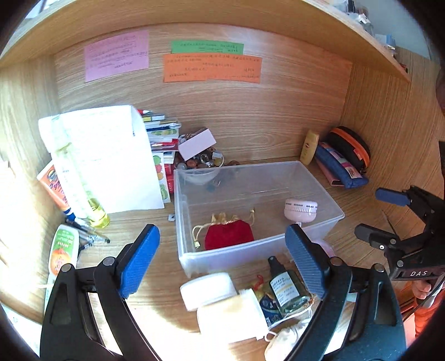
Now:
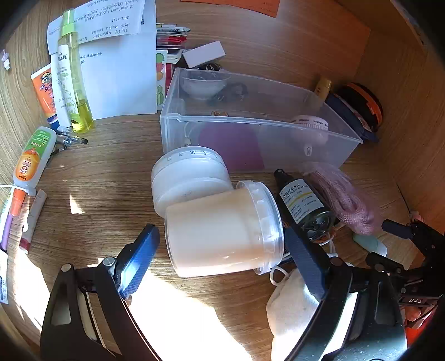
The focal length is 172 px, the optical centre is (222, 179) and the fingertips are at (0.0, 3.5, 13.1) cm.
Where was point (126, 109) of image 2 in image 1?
[136, 205]
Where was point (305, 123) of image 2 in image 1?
[297, 207]
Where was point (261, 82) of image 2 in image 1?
[252, 168]
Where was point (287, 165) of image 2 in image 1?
[278, 251]
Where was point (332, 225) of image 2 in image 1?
[310, 299]
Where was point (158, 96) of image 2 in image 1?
[162, 192]
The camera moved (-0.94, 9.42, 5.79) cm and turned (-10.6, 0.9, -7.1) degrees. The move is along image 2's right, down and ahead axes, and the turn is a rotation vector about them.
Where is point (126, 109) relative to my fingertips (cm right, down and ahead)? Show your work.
Match in image 1: (136, 205)
Lens distortion: too large to triangulate
Estimated depth ≈ 24.3 cm
Right of the camera ≈ -16.5 cm
Down from the camera ≈ -12.2 cm
From the fingertips = (right, down, depth) - fingertips = (-16.5, -12.2, 24.3) - (0.0, 3.5, 13.1) = (-16.5, -15.7, 11.2) cm
If I closed now, would that point be between the fingertips? no
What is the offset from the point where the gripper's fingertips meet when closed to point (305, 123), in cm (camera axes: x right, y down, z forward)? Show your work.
Match in image 1: (297, 207)
Lens distortion: too large to triangulate
Estimated depth ≈ 21.3 cm
Right of the camera ≈ 11.8 cm
Down from the camera ≈ -8.0 cm
From the fingertips = (right, down, depth) - fingertips = (11.8, -8.0, 21.3) - (0.0, 3.5, 13.1) = (11.8, -11.5, 8.2) cm
If I closed now, would that point be between the fingertips? no
